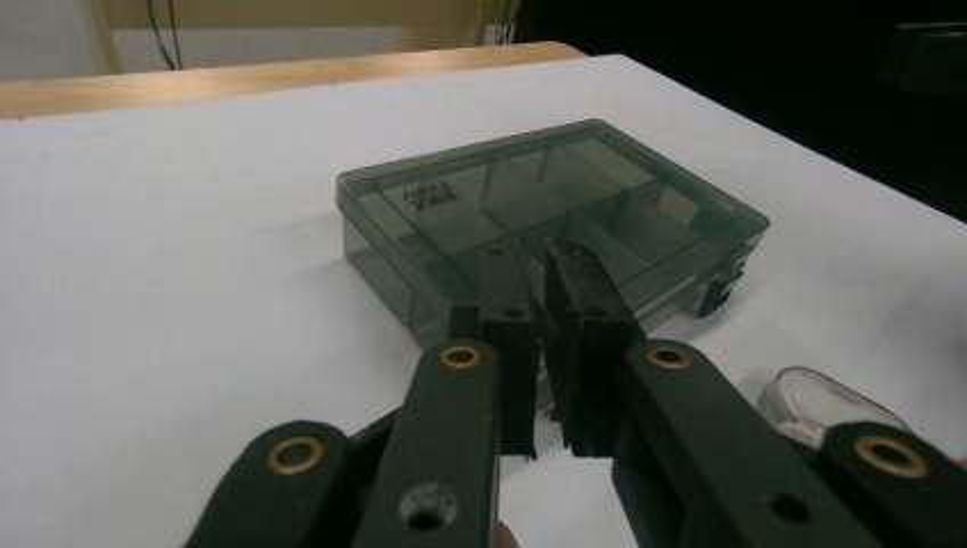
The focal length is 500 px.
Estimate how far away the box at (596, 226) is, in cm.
27.0
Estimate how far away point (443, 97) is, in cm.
43.4
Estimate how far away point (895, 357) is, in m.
0.282
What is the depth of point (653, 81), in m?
0.573
